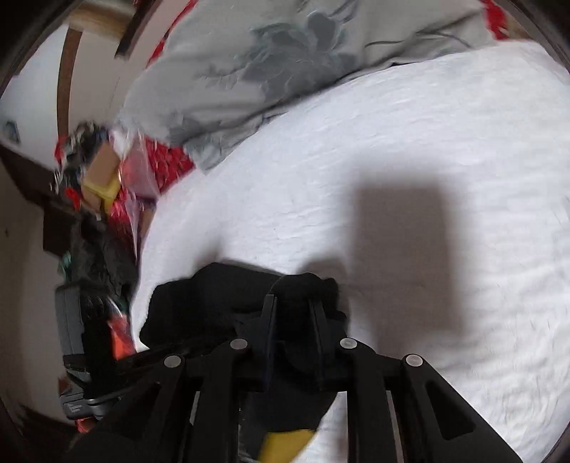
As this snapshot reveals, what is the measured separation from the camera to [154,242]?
0.555 metres

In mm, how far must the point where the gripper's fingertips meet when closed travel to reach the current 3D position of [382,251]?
71

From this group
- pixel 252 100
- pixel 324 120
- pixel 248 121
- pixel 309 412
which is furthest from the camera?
pixel 248 121

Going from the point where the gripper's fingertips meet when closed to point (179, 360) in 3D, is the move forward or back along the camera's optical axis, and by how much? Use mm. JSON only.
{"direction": "back", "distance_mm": 63}

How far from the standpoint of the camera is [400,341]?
0.375 ft

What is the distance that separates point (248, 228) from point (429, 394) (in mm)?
229

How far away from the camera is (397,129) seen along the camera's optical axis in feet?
0.521

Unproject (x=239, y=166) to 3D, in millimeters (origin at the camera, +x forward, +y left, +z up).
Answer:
(323, 79, 123)

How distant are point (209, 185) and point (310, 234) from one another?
0.279 meters

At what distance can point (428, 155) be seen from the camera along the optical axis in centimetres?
13.4

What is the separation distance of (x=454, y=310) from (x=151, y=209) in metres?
0.922

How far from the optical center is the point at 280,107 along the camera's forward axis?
0.320 m

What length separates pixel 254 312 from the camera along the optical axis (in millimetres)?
179

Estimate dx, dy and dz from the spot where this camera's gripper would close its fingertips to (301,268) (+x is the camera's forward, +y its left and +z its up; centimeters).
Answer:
(5.2, -0.9, 1.7)

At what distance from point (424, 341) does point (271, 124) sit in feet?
1.144

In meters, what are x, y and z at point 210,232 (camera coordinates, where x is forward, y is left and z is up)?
(0.307, 0.117, 0.018)

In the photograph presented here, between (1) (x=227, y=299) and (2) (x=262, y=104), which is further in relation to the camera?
(2) (x=262, y=104)

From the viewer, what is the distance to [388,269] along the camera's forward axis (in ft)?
0.443

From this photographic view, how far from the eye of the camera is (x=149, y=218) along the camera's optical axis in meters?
0.722

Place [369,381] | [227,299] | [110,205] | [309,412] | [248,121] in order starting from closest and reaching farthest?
[369,381]
[309,412]
[227,299]
[248,121]
[110,205]

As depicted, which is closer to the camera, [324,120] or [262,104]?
[324,120]

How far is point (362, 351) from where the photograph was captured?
0.242 ft

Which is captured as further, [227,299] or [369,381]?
[227,299]

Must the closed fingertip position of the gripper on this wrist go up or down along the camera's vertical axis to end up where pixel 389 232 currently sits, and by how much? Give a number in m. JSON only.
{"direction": "up", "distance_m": 0.045}

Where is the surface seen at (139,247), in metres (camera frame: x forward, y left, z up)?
(0.697, 0.577, -0.011)

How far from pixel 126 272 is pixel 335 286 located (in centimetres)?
74.9

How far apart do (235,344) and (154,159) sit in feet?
2.353
